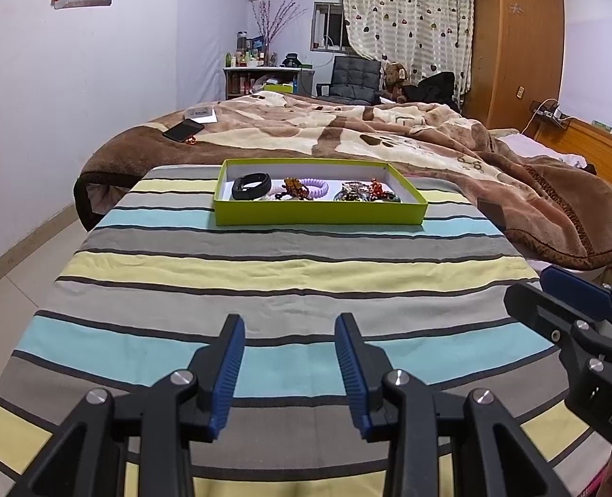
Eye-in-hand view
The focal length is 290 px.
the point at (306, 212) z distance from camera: 346 millimetres
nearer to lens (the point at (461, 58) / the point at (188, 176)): the point at (188, 176)
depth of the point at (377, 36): 2083 millimetres
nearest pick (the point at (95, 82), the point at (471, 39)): the point at (95, 82)
